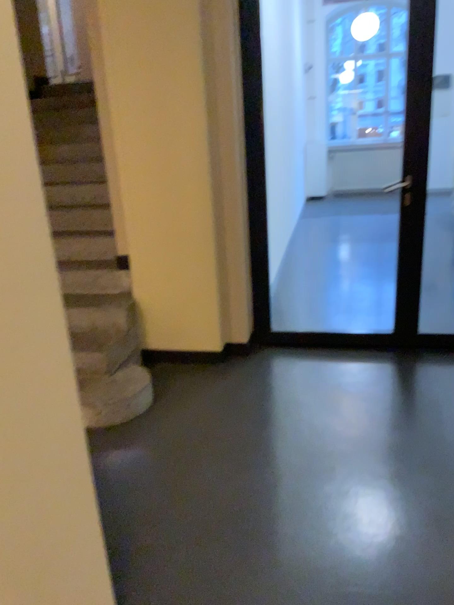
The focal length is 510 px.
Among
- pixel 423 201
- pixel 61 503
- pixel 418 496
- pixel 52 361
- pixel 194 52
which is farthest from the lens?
pixel 423 201

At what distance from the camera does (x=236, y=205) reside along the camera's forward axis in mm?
3090

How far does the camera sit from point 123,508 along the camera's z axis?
6.68 feet

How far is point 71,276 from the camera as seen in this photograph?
3.38 m

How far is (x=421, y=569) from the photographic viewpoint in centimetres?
169

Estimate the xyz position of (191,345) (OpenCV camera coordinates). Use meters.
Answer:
(-0.22, 0.32, 3.28)

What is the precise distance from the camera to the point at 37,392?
992 mm

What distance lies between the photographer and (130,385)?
276 cm

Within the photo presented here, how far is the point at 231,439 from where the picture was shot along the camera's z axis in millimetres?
2477

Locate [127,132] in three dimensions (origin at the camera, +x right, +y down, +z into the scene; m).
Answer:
(-0.57, -0.94, 2.92)

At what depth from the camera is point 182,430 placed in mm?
2578

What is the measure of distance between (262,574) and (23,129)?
156 cm

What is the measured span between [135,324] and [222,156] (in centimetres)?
114

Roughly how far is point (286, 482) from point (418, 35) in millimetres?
2423

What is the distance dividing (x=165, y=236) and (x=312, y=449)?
4.85 feet

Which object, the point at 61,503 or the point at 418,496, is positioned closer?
the point at 61,503

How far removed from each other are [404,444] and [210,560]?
1.09m

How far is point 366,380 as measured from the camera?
9.75 feet

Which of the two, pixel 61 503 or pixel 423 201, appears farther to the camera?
pixel 423 201

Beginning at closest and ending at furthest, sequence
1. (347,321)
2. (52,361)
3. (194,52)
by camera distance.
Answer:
(52,361) → (194,52) → (347,321)

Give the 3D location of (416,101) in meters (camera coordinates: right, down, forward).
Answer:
(1.07, -1.09, 2.84)

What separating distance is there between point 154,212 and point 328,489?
1.79 metres
